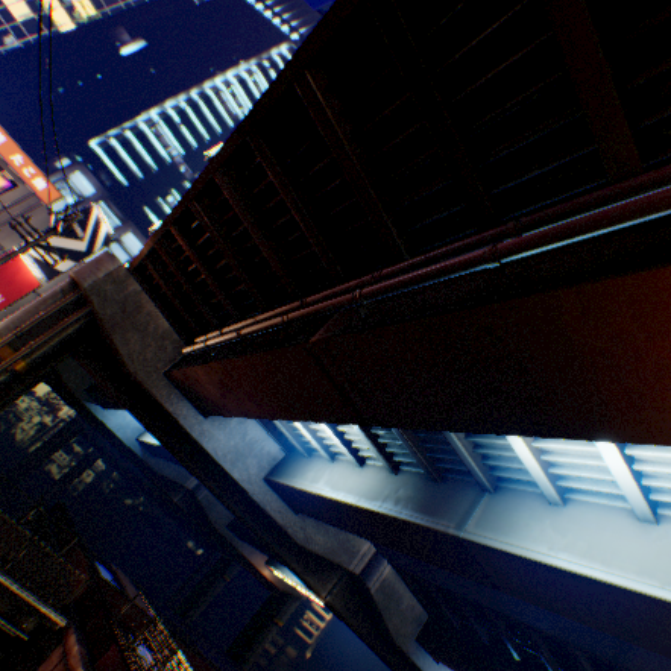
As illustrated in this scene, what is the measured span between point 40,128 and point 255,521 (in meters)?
51.0

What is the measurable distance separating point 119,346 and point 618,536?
50.6 feet

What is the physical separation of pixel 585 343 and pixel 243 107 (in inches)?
2707

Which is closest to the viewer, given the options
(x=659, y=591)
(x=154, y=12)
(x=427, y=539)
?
(x=659, y=591)

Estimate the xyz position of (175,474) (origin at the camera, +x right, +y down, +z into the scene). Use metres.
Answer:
(-13.47, 12.08, 42.15)

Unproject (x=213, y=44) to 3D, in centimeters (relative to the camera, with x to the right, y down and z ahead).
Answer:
(-1451, -3528, 6451)

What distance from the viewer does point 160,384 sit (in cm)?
1740

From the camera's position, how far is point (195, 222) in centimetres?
1286

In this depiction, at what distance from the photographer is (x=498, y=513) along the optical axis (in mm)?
9797

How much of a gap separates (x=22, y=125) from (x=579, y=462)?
61.0 metres

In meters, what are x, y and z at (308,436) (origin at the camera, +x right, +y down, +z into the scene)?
(-0.81, 3.44, 16.14)

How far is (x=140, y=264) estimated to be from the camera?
1689cm

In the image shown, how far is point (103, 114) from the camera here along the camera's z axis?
56905mm

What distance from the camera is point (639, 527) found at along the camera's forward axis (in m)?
7.56

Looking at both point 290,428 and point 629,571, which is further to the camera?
point 290,428

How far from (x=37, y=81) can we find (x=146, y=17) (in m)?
15.1

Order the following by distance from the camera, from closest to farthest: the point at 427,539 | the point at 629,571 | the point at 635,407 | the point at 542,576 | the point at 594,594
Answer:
the point at 635,407, the point at 629,571, the point at 594,594, the point at 542,576, the point at 427,539

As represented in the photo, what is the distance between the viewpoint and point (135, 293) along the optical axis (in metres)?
17.4

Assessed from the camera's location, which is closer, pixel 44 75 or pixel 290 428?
pixel 290 428

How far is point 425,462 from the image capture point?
11.7 meters

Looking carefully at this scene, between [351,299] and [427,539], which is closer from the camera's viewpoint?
[351,299]

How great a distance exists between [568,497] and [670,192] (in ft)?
23.2

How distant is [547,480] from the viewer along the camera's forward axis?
344 inches
